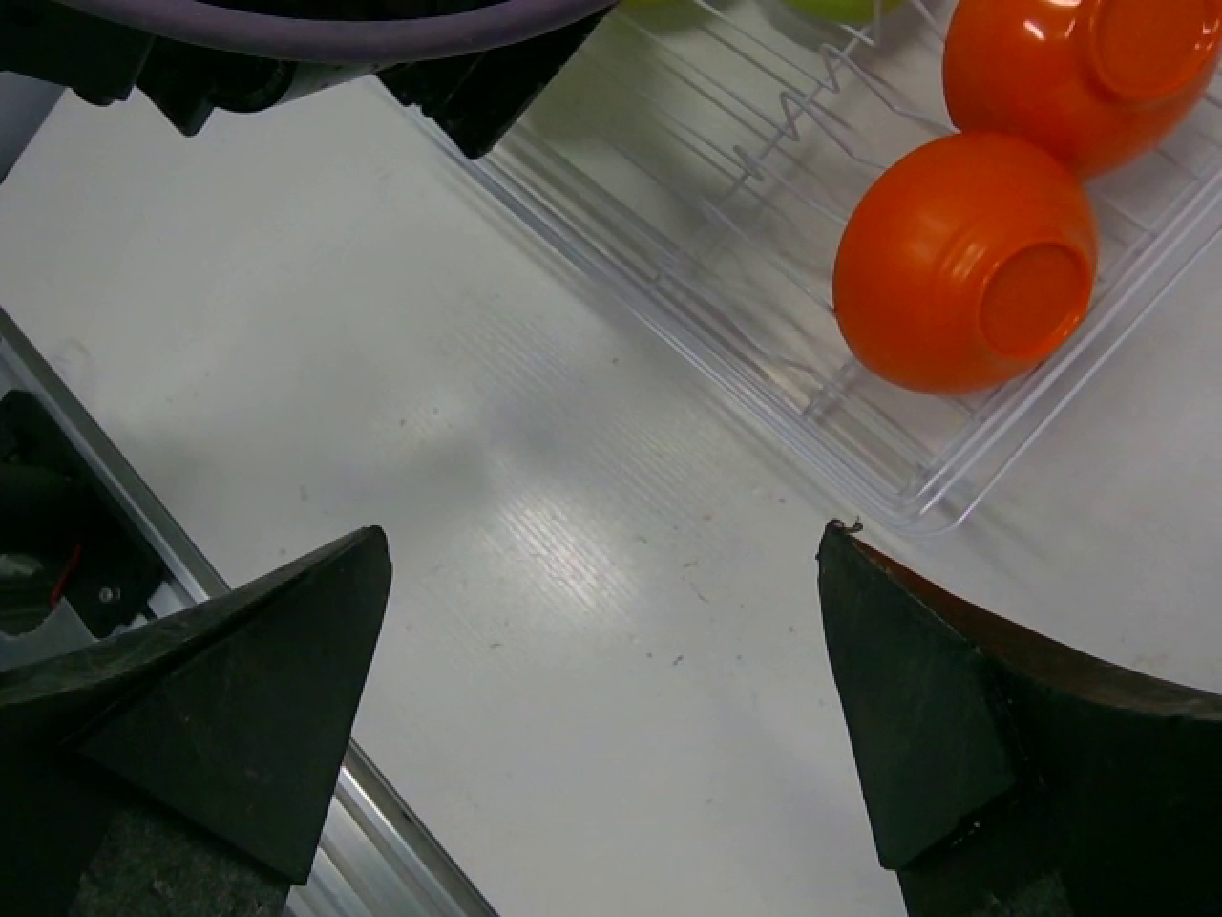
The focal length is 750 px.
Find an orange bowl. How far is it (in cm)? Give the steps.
Pixel: (969, 247)
Edge pixels: (965, 134), (965, 390)
Size in pixels = 390 − 134 = 256 px
Real size ≈ 10.3 cm
Distance = focal length × real size / size in pixels = 750 × 10.3 / 256 = 30.2 cm
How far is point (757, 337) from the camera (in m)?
0.413
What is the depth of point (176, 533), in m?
0.511
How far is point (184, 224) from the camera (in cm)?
53.6
